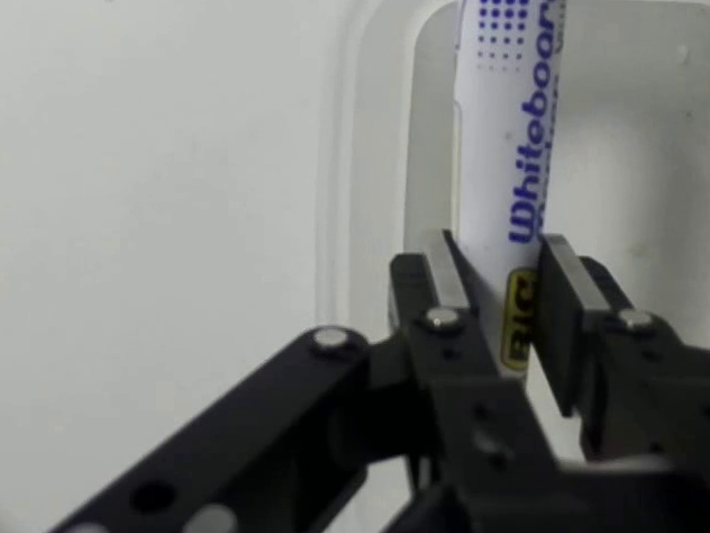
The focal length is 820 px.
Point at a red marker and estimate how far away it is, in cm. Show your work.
Pixel: (513, 124)
Endpoints: (458, 141), (551, 146)
Span in pixels = √((551 − 458)² + (146 − 141)²) = 93 px
Real span ≈ 1.7 cm
Distance = focal length × real span / span in pixels = 820 × 1.7 / 93 = 15.0 cm
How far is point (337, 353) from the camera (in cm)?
11.8
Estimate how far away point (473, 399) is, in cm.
10.3
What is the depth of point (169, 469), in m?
0.095
